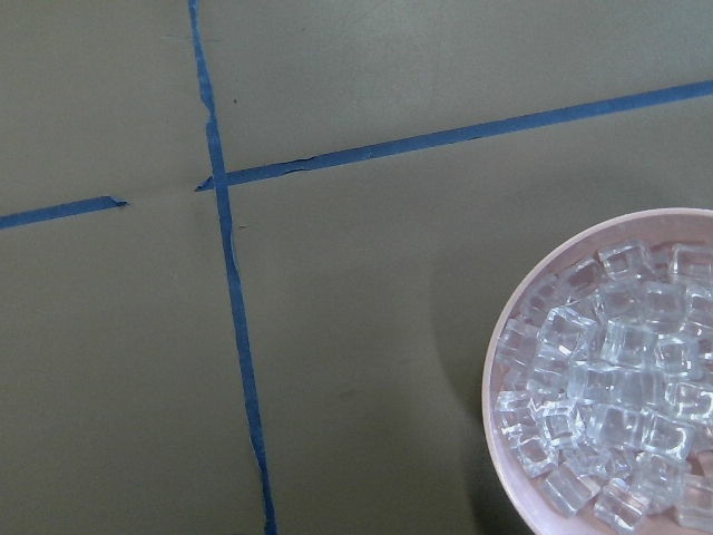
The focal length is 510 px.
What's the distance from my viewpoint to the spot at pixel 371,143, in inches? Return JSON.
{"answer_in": 14.9}
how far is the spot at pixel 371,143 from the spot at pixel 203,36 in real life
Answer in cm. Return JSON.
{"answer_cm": 15.5}
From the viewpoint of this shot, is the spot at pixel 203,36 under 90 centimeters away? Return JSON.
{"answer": true}
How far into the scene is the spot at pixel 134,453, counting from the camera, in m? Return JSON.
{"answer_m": 0.384}
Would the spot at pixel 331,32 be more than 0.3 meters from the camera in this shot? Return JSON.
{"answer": true}
